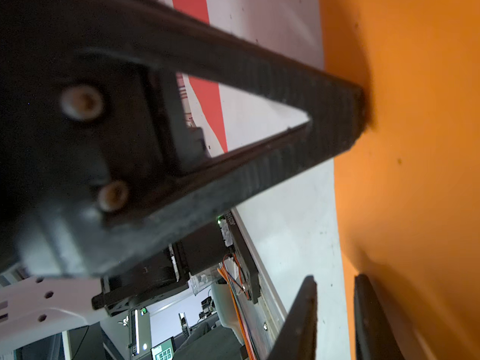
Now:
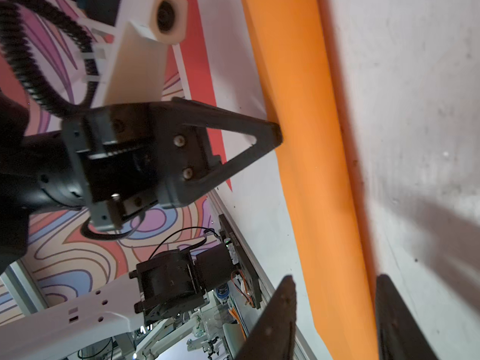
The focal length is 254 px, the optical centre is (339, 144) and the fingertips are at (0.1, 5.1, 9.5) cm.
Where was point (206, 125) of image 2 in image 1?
[176, 66]
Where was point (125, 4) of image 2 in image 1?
out of view
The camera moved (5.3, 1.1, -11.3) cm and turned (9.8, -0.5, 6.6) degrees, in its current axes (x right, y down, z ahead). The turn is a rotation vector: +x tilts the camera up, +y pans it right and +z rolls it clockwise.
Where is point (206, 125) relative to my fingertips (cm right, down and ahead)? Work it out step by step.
In image 1: (176, 66)
Lens distortion: small
Without the rotation = (176, 66) rotated by (-9.8, 0.5, -6.6) degrees = (179, 130)
Shift in x = 179 - 206 = -27 px
Pixels from centre = 179 - 339 = -160 px
Depth = (focal length * move right - pixels from centre * move ahead) / shift = (254 * 5.3 - (-160) * (-11.3)) / (-27) = (1346.2 - 1808) / (-27) = -461.8 / (-27) = 17.1 cm
Right of the camera = (x - centre x) * depth / focal length = (206 - 339) * 17.1 / 254 = -9.0 cm
Down from the camera = (y - centre y) * depth / focal length = (125 - 144) * 17.1 / 254 = -1.3 cm
Offset = (right, down, depth) - fingertips = (-9.0, -1.3, 17.1) - (0.1, 5.1, 9.5) = (-9.1, -6.4, 7.6) cm
Between the fingers? no
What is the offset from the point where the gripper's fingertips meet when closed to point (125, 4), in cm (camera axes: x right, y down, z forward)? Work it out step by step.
In image 1: out of view, so can't triangulate
Depth by eye ~ 15.9 cm
Right of the camera ~ -13.4 cm
Down from the camera ~ -8.2 cm
Offset = (right, down, depth) - fingertips = (-13.4, -8.2, 15.9) - (0.1, 5.1, 9.5) = (-13.5, -13.3, 6.4) cm
Between the fingers? no
